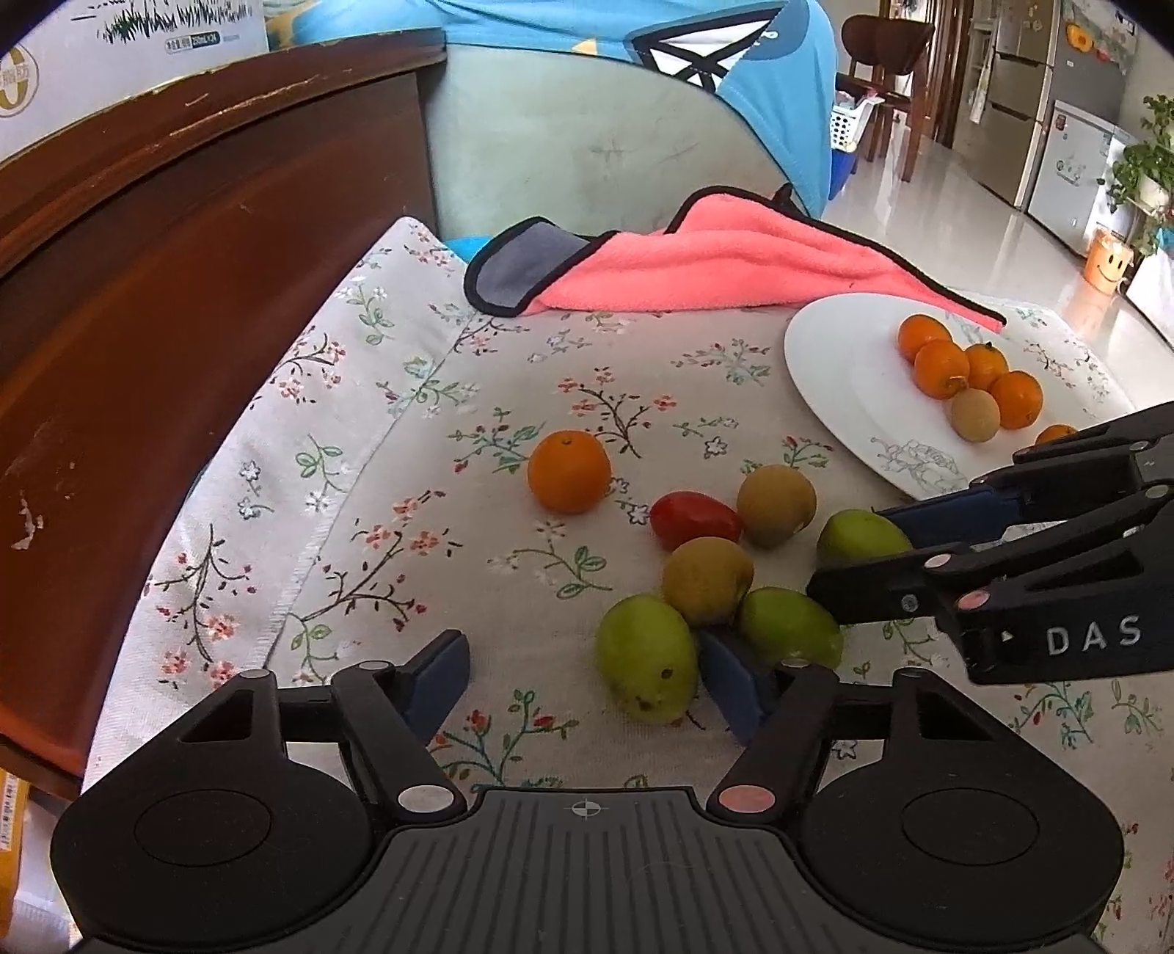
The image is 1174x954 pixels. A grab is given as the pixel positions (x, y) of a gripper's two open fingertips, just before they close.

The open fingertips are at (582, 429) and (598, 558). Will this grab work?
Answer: Yes

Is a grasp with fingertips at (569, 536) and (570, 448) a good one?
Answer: Yes

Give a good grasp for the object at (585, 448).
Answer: [[506, 496], [632, 481]]

